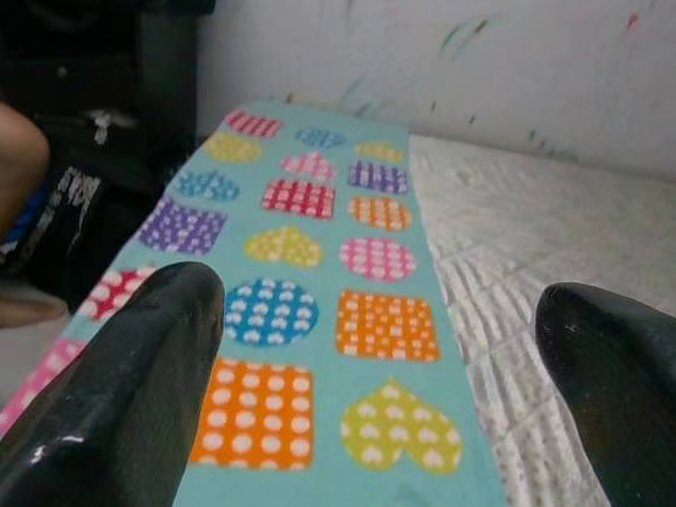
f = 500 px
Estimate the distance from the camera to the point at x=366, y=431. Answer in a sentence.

In camera coordinates, the point at x=366, y=431 has a depth of 19.9in.

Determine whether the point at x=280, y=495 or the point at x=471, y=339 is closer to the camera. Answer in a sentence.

Of the point at x=280, y=495 and the point at x=471, y=339, the one in front from the camera's view is the point at x=280, y=495.

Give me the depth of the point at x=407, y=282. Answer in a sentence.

From the lens, the point at x=407, y=282 is about 30.0in away.

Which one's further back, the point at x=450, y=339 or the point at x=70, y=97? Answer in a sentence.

Between the point at x=450, y=339 and the point at x=70, y=97, the one lying at greater depth is the point at x=70, y=97.

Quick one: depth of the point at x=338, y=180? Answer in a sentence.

Relative to the camera, the point at x=338, y=180 sits at a depth of 41.1in.

